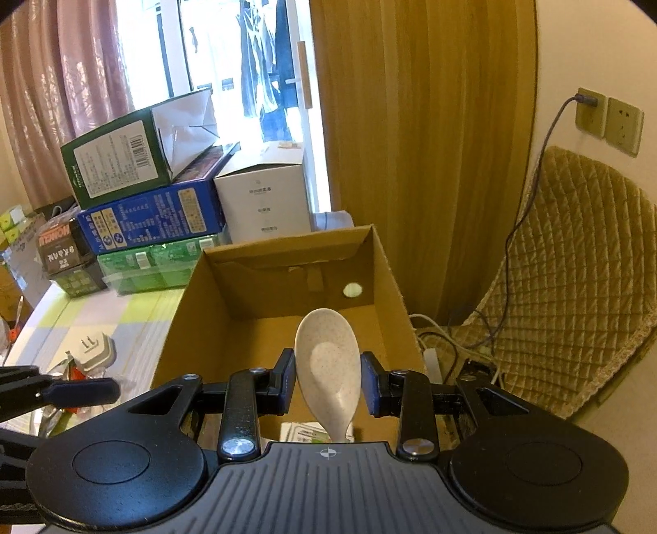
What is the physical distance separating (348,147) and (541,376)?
0.629 m

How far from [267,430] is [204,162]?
417 mm

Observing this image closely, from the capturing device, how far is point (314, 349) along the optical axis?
14.6 centimetres

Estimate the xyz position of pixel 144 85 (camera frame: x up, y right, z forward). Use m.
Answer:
(0.961, -0.882, 1.073)

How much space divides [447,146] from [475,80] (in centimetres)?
16.6

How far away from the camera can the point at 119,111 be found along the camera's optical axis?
1.057 m

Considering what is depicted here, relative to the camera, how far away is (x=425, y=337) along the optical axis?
2.549ft

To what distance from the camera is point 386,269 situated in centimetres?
30.1

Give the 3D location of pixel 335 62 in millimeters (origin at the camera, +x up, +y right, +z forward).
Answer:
(400, 17, 455)

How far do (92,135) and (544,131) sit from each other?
872mm

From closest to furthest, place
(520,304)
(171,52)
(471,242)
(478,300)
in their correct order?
(520,304) → (471,242) → (478,300) → (171,52)

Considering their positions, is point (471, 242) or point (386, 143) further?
point (471, 242)

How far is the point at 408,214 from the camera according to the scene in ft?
2.202

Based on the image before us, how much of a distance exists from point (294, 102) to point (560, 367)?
6.336 feet

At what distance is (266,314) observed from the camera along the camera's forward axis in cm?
42.7

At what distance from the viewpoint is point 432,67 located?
0.463 m

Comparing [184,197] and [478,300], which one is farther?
[478,300]

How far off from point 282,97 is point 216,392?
206.8 centimetres

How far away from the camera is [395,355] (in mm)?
308

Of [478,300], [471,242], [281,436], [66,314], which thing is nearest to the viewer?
[281,436]

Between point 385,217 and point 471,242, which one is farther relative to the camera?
point 471,242

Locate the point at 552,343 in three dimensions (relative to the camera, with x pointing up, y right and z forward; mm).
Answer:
(-122, 461, 496)

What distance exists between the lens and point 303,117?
52.41 inches
